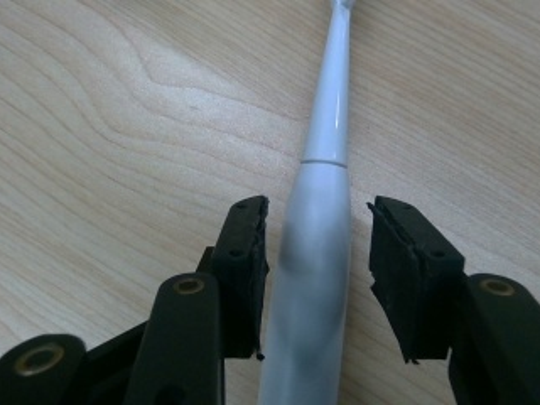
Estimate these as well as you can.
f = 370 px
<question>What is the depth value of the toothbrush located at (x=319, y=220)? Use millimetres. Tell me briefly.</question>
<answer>The toothbrush located at (x=319, y=220) is at a depth of 95 millimeters.</answer>
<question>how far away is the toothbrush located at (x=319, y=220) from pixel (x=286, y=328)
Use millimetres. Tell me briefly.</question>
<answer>The distance from pixel (x=286, y=328) to the toothbrush located at (x=319, y=220) is 29 millimeters.</answer>
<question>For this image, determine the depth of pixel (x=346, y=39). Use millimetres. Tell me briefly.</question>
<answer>Pixel (x=346, y=39) is at a depth of 118 millimeters.</answer>
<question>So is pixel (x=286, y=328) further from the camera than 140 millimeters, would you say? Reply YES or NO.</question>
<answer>NO.</answer>
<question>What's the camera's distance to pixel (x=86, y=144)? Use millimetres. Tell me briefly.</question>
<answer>The camera is separated from pixel (x=86, y=144) by 146 millimeters.</answer>
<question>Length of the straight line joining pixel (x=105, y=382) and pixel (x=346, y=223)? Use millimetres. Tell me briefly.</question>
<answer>Pixel (x=105, y=382) and pixel (x=346, y=223) are 64 millimeters apart.</answer>
